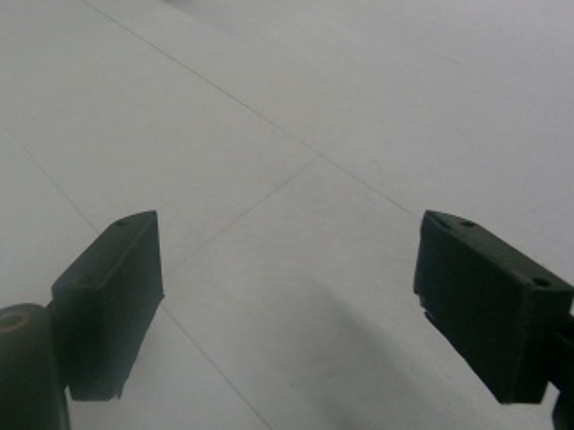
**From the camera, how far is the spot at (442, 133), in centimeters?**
The depth is 18.9 centimetres.

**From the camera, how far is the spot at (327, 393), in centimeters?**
The depth is 11.7 centimetres.

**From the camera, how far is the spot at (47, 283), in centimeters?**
The depth is 12.9 centimetres.

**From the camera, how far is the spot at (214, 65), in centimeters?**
The depth is 21.1 centimetres.

